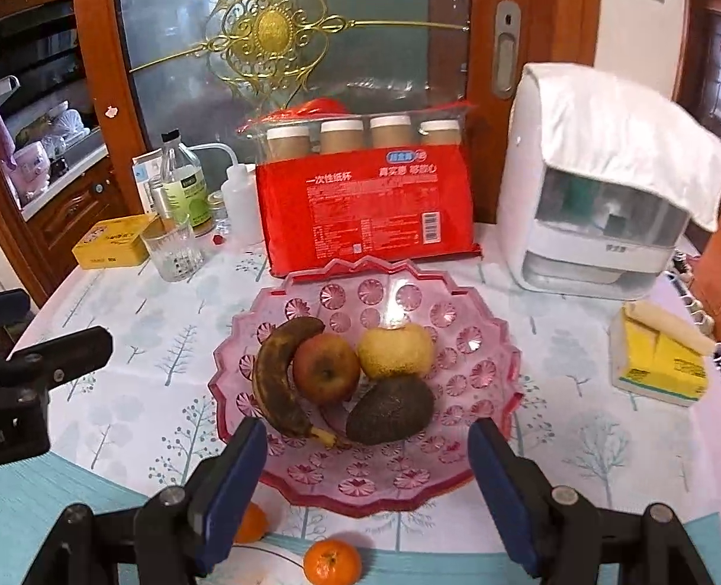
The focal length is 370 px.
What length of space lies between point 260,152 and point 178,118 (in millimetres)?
305

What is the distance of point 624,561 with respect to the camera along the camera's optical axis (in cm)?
5.0

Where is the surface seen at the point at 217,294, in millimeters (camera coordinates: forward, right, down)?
(483, -202, 0)

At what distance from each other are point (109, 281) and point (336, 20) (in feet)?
1.875

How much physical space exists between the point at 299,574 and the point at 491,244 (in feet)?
1.680

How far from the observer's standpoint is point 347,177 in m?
0.431

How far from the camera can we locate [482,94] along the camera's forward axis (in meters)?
0.473

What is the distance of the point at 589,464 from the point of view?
10.86 inches

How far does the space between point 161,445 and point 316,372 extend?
192 mm

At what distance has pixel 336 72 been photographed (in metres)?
0.499

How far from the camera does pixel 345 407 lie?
1.119 feet

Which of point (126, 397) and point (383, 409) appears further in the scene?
point (126, 397)

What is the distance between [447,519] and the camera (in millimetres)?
258

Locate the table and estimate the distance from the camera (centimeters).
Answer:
(141,335), 43.3 centimeters

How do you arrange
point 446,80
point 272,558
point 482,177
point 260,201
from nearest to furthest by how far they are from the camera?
point 272,558 < point 260,201 < point 446,80 < point 482,177

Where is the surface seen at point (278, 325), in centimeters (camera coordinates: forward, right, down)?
(37.5, -8.7, 3.4)

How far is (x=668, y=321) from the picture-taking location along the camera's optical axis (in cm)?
30.4

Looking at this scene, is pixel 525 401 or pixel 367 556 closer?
pixel 367 556
